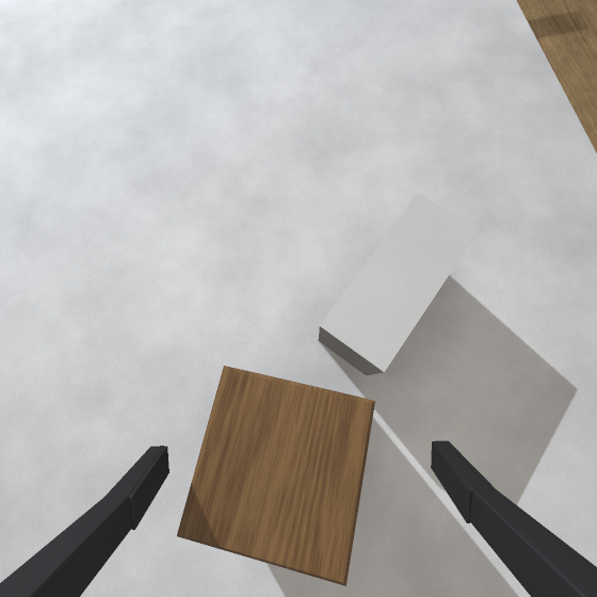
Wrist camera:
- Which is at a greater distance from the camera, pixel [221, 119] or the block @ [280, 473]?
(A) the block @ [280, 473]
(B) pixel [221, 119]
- (B) pixel [221, 119]
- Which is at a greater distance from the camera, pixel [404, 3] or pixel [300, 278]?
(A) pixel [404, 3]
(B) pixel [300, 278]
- (A) pixel [404, 3]
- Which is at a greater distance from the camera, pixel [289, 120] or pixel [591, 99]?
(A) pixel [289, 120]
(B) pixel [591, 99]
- (B) pixel [591, 99]
